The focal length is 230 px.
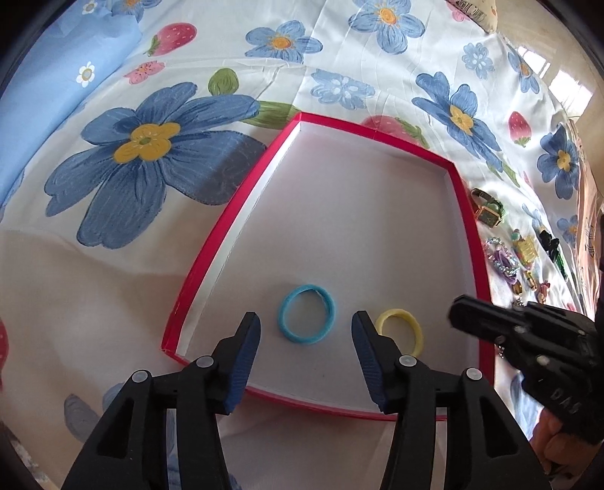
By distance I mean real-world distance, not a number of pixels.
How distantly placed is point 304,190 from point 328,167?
0.048 m

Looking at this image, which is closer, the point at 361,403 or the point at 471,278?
the point at 361,403

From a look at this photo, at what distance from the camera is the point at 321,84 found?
11.88 inches

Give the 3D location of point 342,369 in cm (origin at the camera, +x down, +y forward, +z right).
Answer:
(7.0, 13.4, 2.3)

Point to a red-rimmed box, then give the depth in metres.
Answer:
(463, 211), 0.207 metres

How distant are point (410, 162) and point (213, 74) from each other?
328mm

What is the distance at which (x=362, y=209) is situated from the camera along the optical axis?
8.14 inches

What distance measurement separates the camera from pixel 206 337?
13.0 cm

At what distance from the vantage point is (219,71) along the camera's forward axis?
0.865 feet

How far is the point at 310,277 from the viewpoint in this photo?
0.164 meters

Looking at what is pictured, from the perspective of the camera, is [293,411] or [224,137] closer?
[293,411]

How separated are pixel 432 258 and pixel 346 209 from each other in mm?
92

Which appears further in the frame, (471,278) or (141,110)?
(141,110)

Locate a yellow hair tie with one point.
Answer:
(400, 331)

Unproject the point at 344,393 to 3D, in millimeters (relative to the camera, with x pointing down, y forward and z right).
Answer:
(84, 126, 24)

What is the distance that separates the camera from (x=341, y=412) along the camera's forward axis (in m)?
0.100

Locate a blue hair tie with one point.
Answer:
[305, 319]

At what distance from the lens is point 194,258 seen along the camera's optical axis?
15.1 centimetres

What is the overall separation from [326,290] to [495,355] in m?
0.140

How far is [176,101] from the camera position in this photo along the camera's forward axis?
0.228 m
